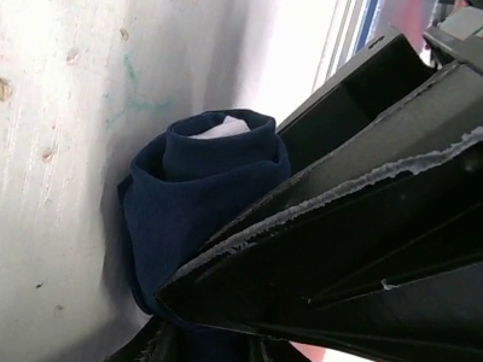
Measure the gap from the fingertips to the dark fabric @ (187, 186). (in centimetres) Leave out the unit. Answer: 5.7
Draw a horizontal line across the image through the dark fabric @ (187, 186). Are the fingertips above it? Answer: no
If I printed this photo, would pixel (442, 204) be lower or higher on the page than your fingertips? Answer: higher
